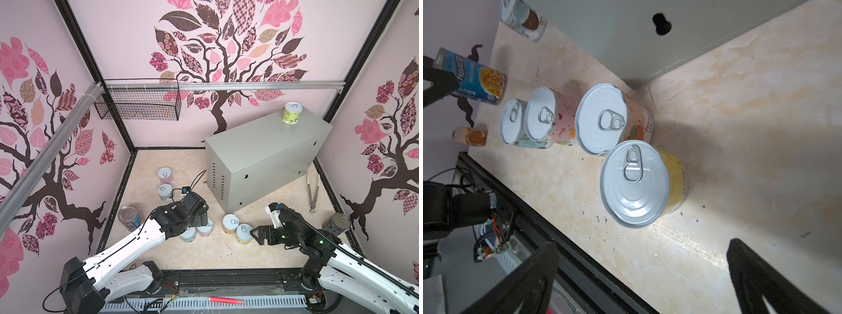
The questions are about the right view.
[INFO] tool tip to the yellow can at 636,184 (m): 0.07
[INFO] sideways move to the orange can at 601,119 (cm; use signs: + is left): 4
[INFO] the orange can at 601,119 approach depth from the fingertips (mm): 122
